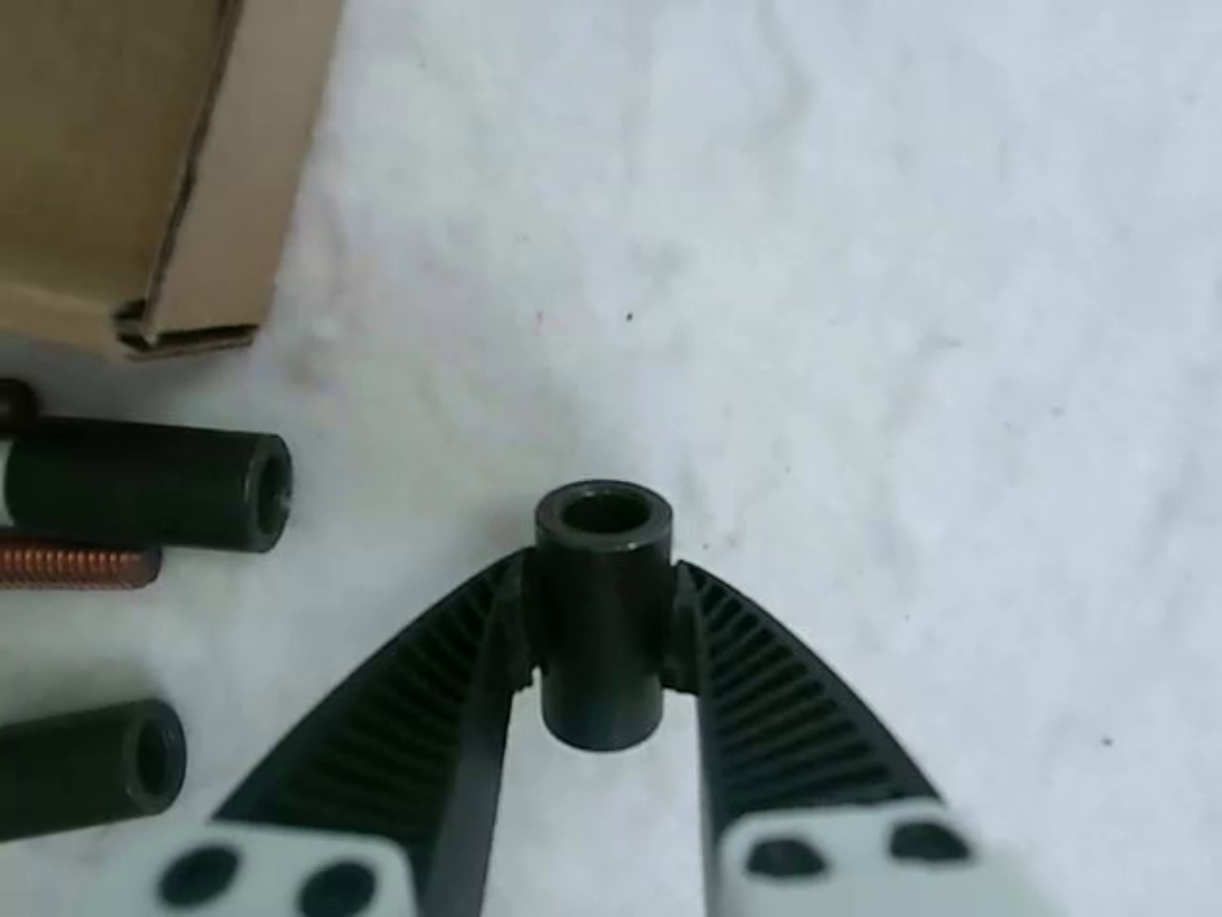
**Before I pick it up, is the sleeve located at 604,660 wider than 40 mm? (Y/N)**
N.

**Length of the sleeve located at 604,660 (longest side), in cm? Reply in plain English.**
Measured end to end, the sleeve located at 604,660 is approximately 3.9 cm.

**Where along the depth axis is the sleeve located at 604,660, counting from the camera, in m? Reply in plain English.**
In this image, the depth of the sleeve located at 604,660 is roughly 0.119 m.

